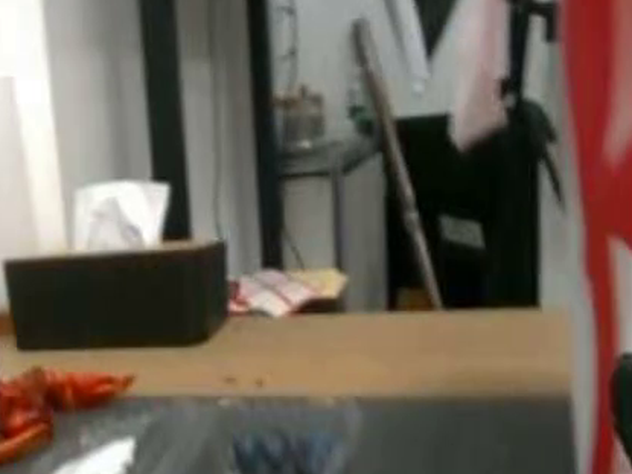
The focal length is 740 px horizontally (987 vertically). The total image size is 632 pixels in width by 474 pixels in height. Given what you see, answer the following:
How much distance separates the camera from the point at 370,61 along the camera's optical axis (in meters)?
2.64

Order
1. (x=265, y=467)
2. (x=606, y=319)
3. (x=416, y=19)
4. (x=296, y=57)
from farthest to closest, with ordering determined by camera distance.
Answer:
(x=296, y=57) → (x=416, y=19) → (x=265, y=467) → (x=606, y=319)

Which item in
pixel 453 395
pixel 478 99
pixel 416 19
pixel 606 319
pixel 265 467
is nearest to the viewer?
pixel 606 319

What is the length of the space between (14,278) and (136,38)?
386 millimetres

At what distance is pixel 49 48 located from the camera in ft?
2.88

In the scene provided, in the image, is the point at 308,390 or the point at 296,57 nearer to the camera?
the point at 308,390

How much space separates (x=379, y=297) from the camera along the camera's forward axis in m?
2.72

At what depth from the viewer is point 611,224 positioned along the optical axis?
25.8 centimetres

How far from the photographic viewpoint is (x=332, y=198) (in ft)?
6.22

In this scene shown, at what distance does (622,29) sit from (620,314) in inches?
2.60

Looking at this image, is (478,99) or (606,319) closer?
(606,319)

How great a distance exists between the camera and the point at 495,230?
233.3cm

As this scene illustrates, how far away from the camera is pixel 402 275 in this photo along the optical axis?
2829mm

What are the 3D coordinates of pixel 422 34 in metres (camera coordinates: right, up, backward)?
(0.176, 0.256, -1.324)

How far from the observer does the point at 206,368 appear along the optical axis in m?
0.69

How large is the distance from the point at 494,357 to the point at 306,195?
4.134 ft

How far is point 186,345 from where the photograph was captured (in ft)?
2.49

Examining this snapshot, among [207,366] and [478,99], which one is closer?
[478,99]

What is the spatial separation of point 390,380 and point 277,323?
21.2cm

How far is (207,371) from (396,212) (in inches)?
85.12

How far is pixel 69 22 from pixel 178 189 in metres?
0.22

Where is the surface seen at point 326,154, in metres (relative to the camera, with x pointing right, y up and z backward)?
(0.020, 0.151, -1.909)

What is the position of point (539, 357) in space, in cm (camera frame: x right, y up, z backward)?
(18.8, -7.8, -64.7)
